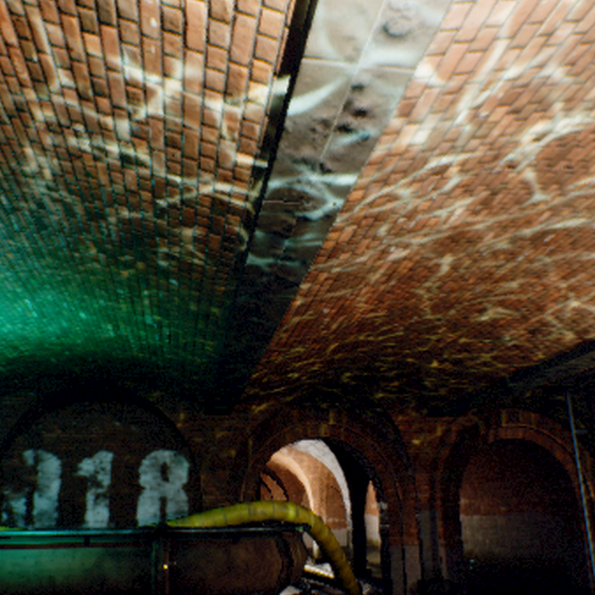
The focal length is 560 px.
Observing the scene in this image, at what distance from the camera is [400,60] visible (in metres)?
2.89

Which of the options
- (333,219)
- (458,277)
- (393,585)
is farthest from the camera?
(393,585)

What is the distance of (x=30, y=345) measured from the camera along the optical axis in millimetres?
8388

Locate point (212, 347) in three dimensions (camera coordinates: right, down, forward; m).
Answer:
(-1.20, 0.73, 7.74)

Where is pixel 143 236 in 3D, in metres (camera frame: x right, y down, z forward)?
(-1.40, -0.52, 5.11)

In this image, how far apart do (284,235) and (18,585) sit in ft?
21.3

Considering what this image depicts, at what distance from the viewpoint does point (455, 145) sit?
4.03 metres

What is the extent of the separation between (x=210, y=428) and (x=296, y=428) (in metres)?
2.25

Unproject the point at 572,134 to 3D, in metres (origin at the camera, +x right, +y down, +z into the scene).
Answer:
(1.92, -1.11, 4.24)

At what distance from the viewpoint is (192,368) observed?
8986 mm

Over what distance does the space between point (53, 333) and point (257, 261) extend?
449 cm

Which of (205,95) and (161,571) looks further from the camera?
(161,571)

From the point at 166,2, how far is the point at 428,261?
3878 mm

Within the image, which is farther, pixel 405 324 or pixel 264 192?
pixel 405 324

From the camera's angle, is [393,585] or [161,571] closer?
[161,571]

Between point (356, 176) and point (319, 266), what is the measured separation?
69.2 inches

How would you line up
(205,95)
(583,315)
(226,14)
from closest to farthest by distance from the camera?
1. (226,14)
2. (205,95)
3. (583,315)

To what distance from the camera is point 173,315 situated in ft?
22.6

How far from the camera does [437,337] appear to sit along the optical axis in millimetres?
8601

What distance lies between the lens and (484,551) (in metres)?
18.9

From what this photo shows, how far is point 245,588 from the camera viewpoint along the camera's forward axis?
26.5ft

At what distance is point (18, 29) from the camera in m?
3.15

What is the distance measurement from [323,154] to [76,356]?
6.95 meters
